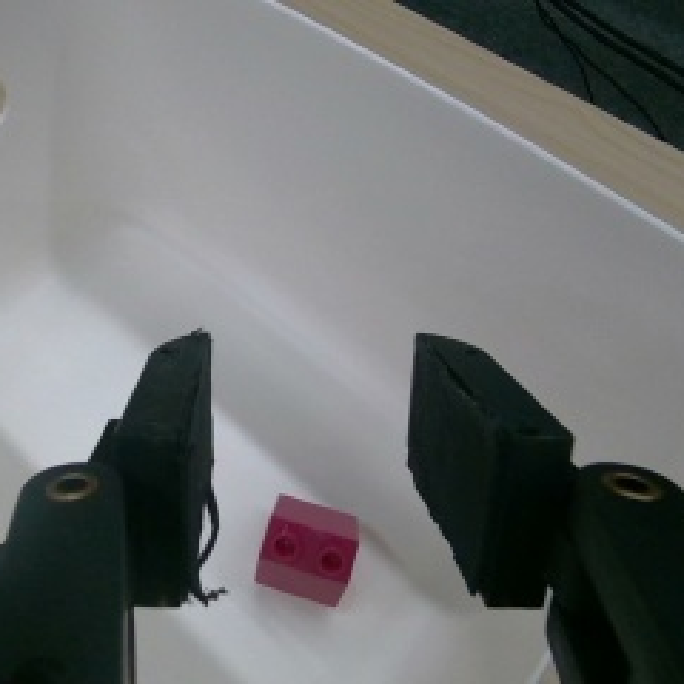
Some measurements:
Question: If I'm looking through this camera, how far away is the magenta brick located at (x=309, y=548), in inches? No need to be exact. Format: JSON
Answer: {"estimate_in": 9}

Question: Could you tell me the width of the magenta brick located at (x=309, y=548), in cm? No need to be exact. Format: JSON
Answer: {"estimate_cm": 3}

